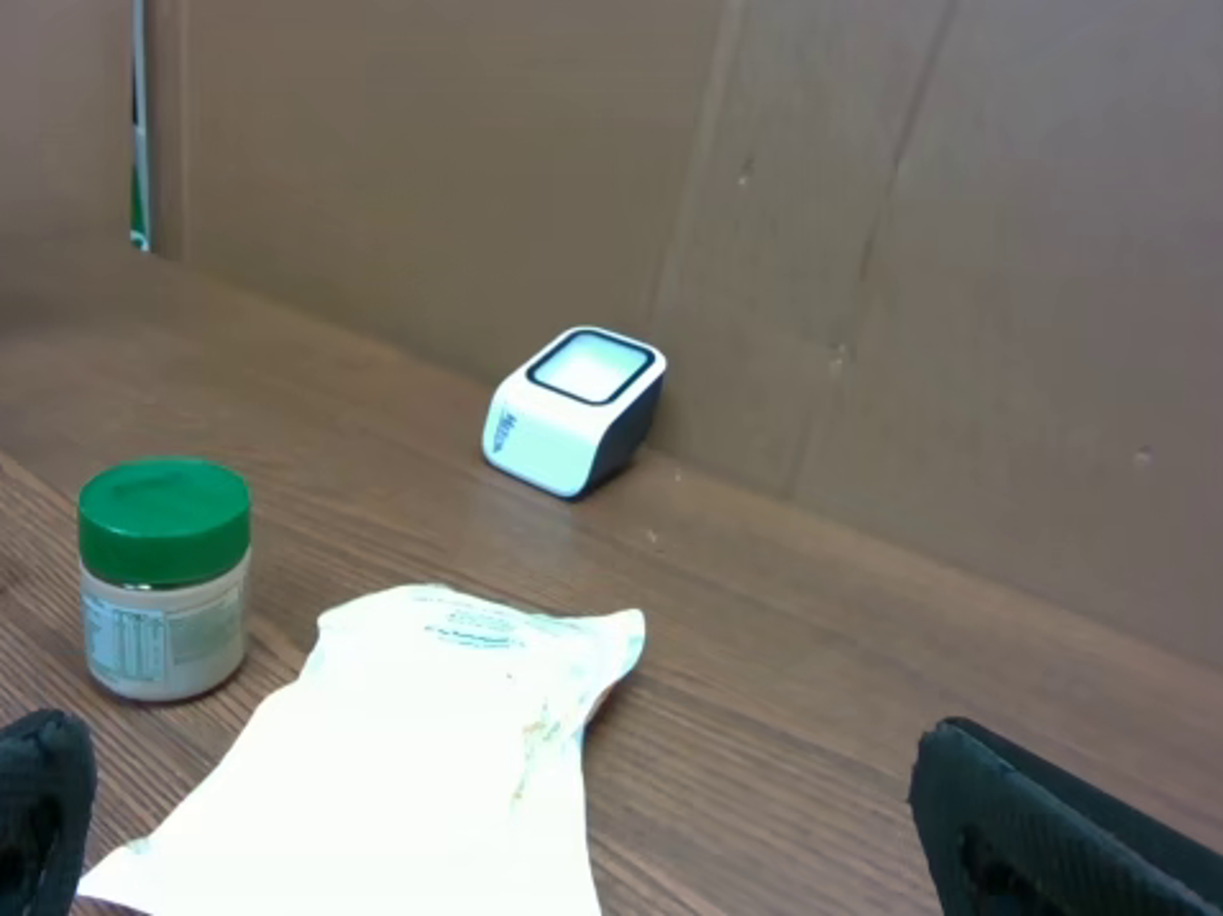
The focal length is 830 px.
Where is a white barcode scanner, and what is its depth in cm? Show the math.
Position in the image: (571, 405)
Endpoints: (507, 378), (643, 438)
Size in the image = sqrt((643 - 507)^2 + (438 - 378)^2) = 149 px
Actual size ≈ 10.9 cm
Distance from the camera = focal length * actual size / size in the image = 830 * 10.9 / 149 = 60.7 cm
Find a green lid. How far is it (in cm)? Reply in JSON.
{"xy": [162, 505], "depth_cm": 32.8}
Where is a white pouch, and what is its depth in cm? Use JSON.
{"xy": [390, 802], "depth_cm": 28.9}
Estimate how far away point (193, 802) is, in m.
0.29
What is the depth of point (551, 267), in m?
0.71
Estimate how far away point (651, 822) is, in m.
0.33
